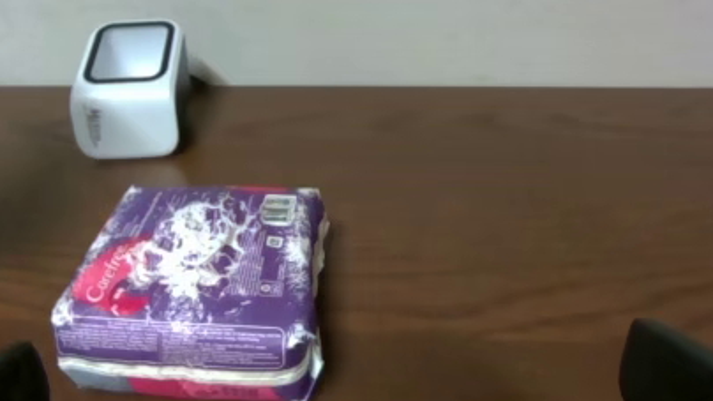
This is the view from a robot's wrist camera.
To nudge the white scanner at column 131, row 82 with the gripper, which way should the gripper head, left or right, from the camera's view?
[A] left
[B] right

[A]

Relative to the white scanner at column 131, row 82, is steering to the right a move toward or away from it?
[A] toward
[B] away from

[B]

